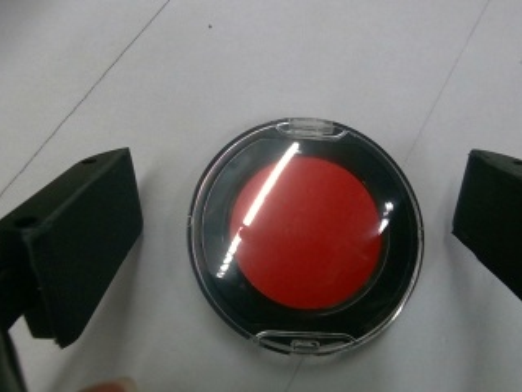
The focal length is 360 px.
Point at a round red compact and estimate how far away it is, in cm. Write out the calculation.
Pixel: (305, 224)
Opposite edges: (190, 236), (421, 236)
Size in pixels = 421 - 190 = 231 px
Real size ~ 6.1 cm
Distance from the camera = focal length * real size / size in pixels = 360 * 6.1 / 231 = 9.5 cm
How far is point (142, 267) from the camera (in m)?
0.096
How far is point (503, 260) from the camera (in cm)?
7.7
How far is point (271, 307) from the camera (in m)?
0.089
